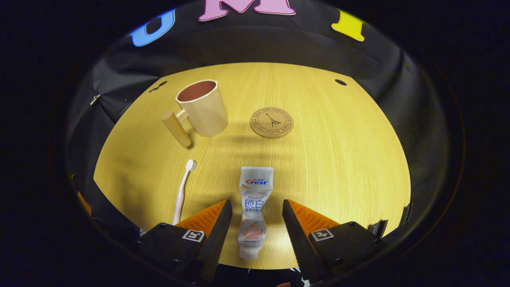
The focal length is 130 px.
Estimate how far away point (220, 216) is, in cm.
10.4
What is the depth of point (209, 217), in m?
0.10
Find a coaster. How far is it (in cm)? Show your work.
Pixel: (271, 122)
Edge pixels: (250, 122), (293, 122)
Size in the image = 293 - 250 = 43 px
Real size ~ 8.8 cm
Distance = focal length * real size / size in the image = 130 * 8.8 / 43 = 26.6 cm
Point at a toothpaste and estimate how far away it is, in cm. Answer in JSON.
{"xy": [259, 193], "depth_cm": 15.0}
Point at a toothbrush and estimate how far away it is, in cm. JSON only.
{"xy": [190, 164], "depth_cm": 19.9}
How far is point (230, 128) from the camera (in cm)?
25.4
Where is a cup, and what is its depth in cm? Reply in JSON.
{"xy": [199, 99], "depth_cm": 16.2}
